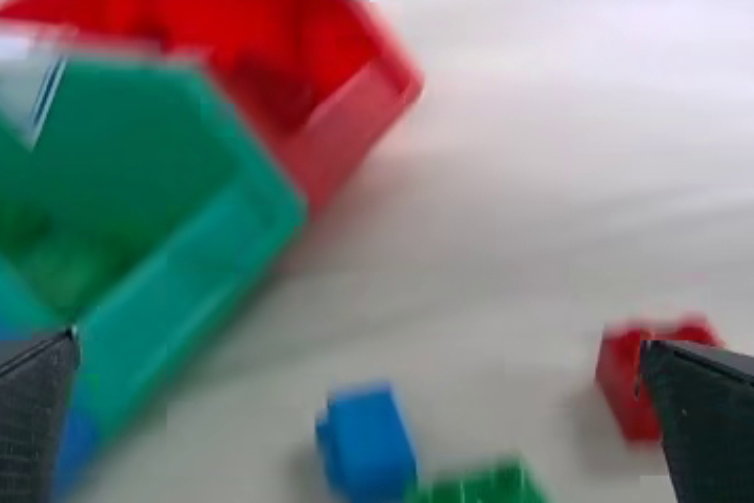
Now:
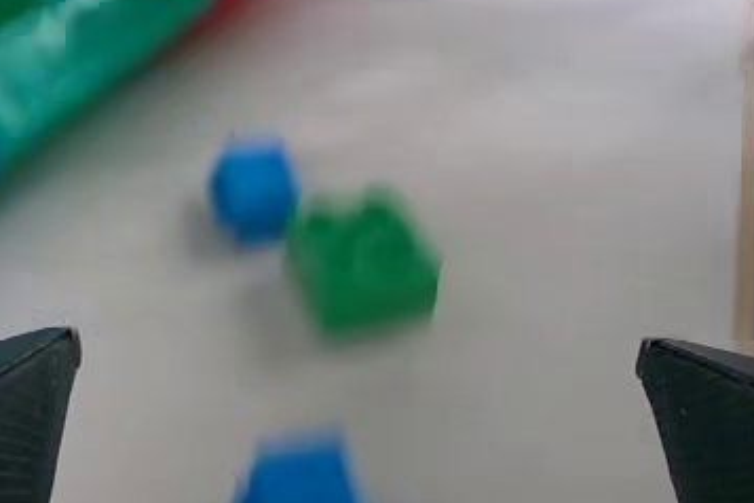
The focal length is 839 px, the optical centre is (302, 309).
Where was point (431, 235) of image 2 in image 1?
[559, 488]
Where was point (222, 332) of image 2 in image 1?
out of view
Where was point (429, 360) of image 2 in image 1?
out of view
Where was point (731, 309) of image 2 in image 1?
out of view
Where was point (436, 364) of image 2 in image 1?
out of view
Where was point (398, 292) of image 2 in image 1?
out of view
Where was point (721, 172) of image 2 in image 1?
out of view
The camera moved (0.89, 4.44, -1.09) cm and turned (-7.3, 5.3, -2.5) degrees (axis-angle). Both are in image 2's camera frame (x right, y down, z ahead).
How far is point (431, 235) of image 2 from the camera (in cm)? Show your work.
Match in image 1: (559, 488)
Lens distortion: small
Without the rotation = (559, 488) rotated by (7.3, -5.3, 2.5) degrees = (467, 385)
Parallax in y = 385 - 235 = 150 px
Pixels from centre = 385 - 309 = 76 px
Depth = (focal length · move down - pixels from centre · move ahead) / parallax = (839 · 4.44 - 76 · (-1.09)) / 150 = (3725.16 - (-82.84)) / 150 = 3808 / 150 = 25.4 cm
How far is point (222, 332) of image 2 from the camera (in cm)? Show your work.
Match in image 1: out of view, so can't triangulate
Depth ≈ 22.2 cm
